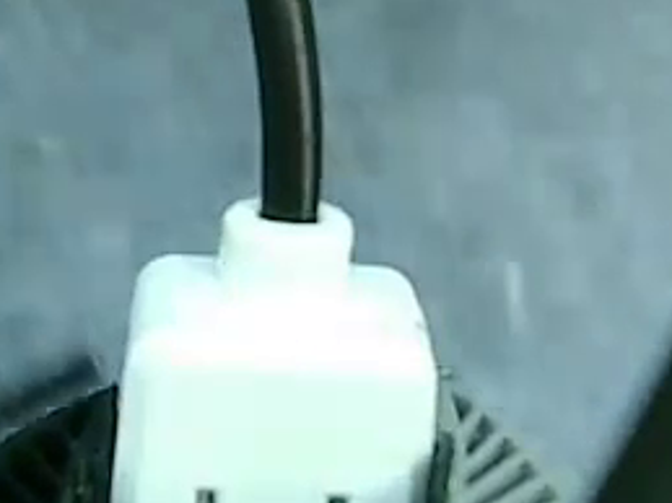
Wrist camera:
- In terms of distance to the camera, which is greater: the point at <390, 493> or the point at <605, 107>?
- the point at <605, 107>
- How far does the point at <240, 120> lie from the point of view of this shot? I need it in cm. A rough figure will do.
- 16 centimetres
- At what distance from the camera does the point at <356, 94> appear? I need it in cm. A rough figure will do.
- 17 centimetres
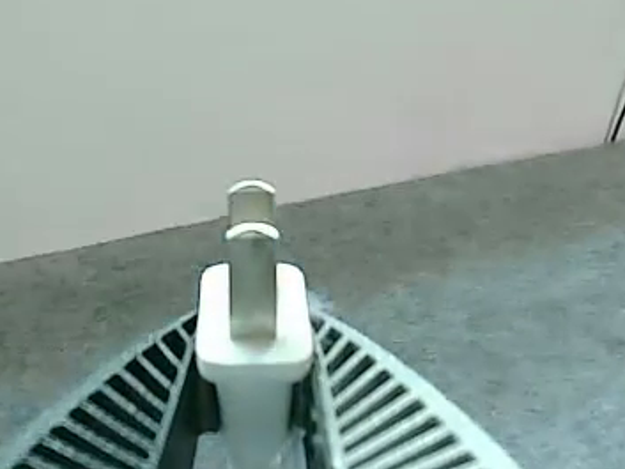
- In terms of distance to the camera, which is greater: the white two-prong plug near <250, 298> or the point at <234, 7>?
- the point at <234, 7>
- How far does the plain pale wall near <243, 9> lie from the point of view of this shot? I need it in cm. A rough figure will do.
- 44 centimetres
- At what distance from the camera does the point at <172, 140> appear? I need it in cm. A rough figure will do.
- 45 centimetres
